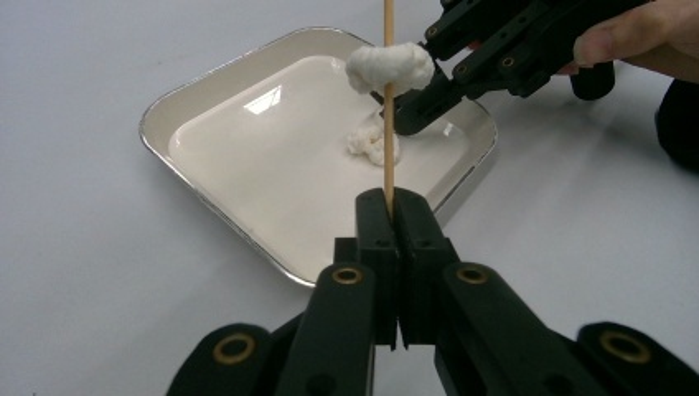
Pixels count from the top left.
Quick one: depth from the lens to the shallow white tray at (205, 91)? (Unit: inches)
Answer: 8 in
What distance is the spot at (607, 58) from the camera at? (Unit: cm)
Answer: 15 cm
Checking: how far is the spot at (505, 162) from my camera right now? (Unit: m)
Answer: 0.21 m
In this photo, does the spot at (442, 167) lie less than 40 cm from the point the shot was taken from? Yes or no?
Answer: yes
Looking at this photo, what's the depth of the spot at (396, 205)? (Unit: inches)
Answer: 4 in
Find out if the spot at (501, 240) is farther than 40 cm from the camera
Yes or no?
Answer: no
